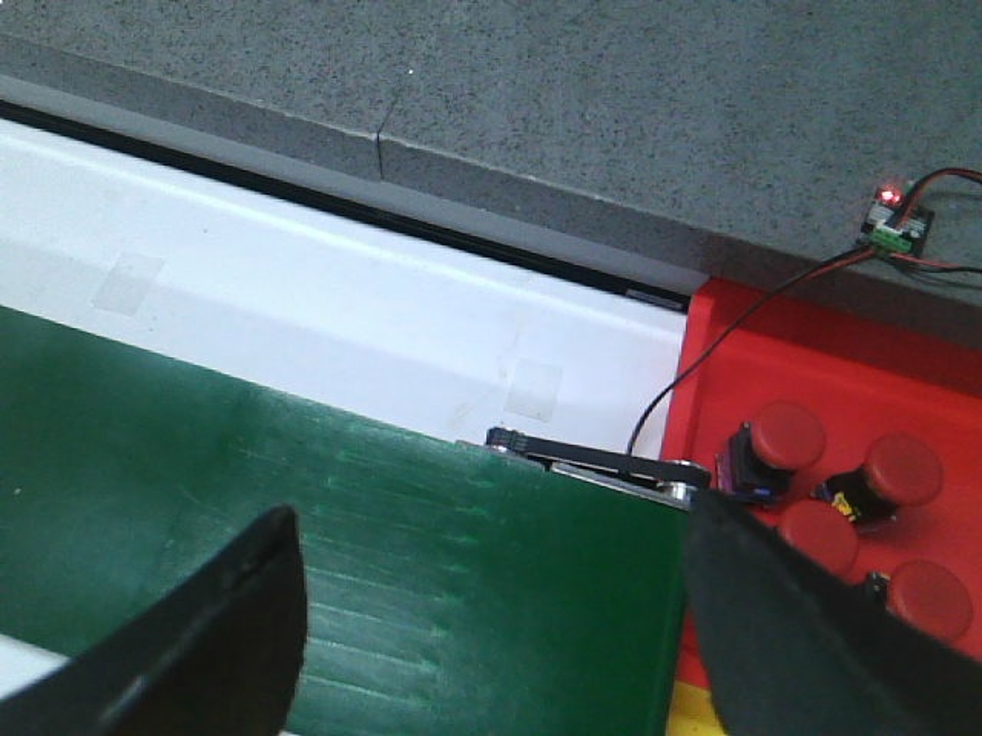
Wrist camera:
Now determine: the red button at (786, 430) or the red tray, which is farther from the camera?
The red tray, I'd say.

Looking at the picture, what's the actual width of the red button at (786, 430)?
About 0.037 metres.

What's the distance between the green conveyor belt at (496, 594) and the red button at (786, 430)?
That's roughly 0.169 metres.

